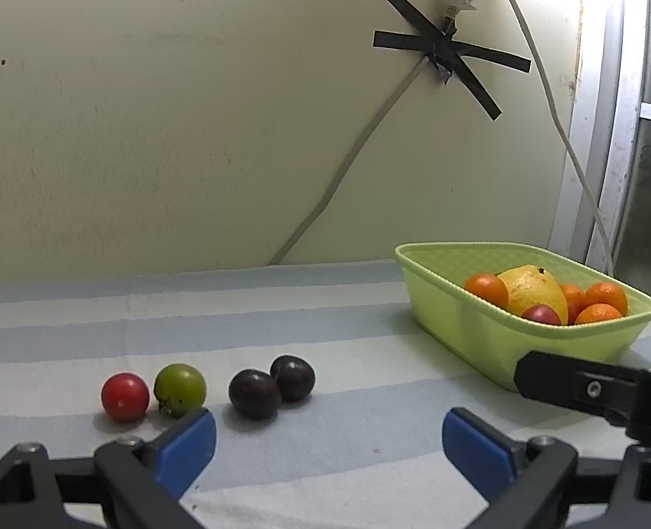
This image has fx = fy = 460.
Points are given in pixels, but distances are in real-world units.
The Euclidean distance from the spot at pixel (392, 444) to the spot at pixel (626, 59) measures 65 cm.
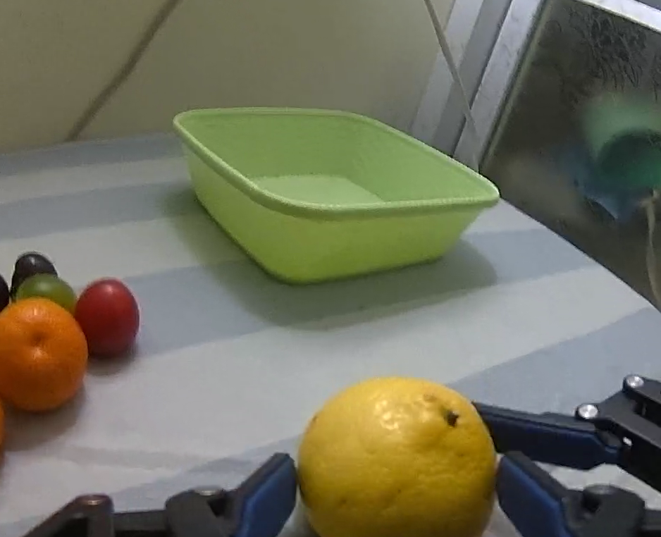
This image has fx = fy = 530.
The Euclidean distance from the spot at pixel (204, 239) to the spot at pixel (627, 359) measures 28 cm.
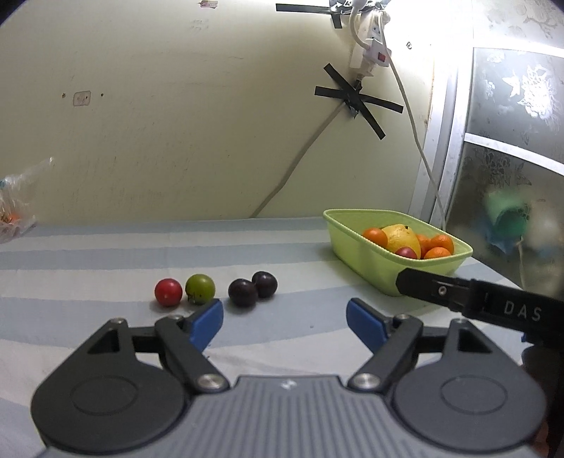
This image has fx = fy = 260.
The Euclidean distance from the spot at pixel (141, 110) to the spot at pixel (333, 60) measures 37 cm.
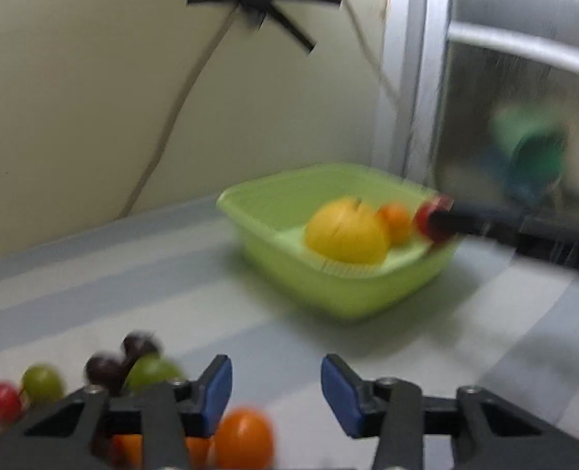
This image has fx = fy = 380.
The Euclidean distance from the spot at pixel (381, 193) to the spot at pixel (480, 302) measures 15 cm.
